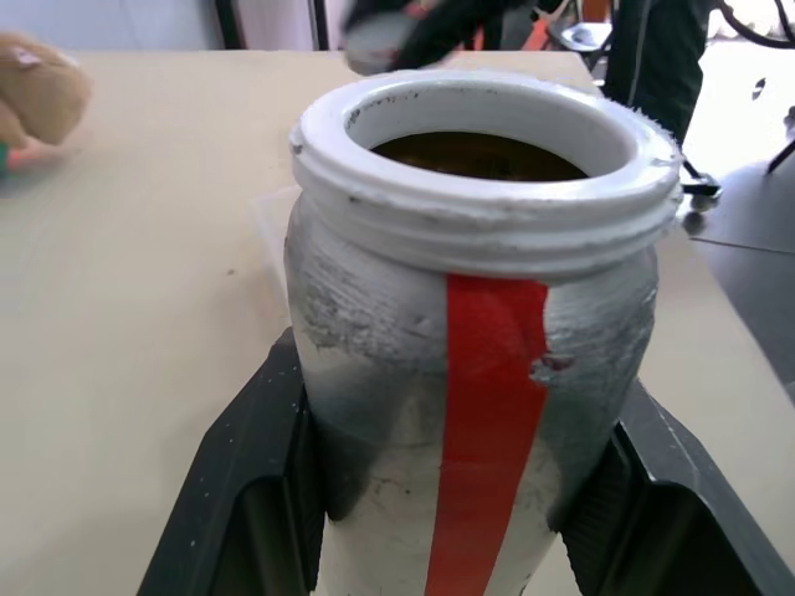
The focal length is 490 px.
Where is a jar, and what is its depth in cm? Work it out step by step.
Position in the image: (467, 447)
Opposite edges: (295, 333), (650, 333)
Span in pixels = 650 - 295 = 355 px
Physical span ≈ 4.4 cm
Depth = focal length · physical span / span in pixels = 490 · 4.4 / 355 = 6.1 cm
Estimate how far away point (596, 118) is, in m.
0.062
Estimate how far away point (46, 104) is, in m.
0.367
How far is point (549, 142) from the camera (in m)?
0.066
